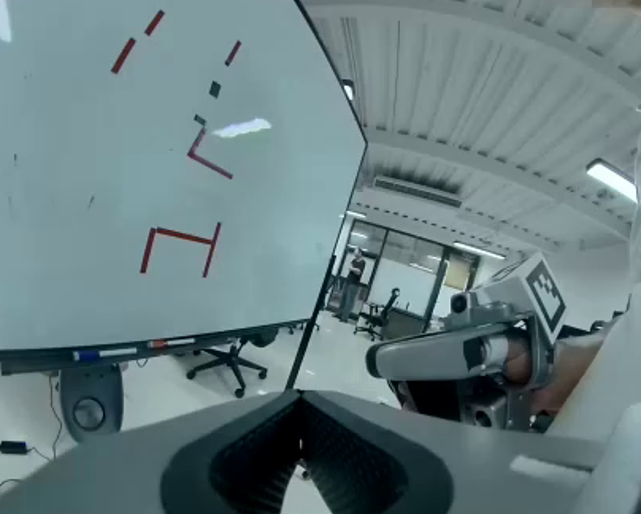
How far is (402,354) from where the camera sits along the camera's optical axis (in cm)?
14.6

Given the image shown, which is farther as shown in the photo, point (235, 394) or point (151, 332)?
point (235, 394)

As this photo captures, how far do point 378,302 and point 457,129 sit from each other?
3.273 metres

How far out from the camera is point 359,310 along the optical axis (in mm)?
4462

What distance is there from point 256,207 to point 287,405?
538 mm

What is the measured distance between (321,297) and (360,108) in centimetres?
233.4

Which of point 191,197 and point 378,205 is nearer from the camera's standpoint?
point 191,197

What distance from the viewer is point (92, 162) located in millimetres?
239

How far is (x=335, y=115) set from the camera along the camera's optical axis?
0.782m

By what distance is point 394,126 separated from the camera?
8.376 ft

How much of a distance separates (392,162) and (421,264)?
7.281 feet

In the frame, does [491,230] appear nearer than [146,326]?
No

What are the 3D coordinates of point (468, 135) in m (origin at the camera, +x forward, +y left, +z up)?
(2.250, -1.586, 1.311)

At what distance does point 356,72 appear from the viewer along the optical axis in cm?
196.9

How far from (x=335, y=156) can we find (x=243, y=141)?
0.457 m

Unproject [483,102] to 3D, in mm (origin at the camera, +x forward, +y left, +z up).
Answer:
(1756, -1454, 1394)

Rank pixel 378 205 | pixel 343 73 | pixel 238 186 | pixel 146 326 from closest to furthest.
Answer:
pixel 146 326
pixel 238 186
pixel 343 73
pixel 378 205

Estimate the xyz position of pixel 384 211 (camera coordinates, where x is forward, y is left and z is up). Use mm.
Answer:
(4834, -1312, 931)

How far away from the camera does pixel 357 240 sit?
4779mm

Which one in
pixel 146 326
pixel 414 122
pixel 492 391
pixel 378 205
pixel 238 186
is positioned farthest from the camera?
pixel 378 205

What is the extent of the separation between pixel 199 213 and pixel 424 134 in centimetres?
284.7

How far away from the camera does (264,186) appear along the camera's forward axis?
1.886 ft

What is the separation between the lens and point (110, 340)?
30.5cm
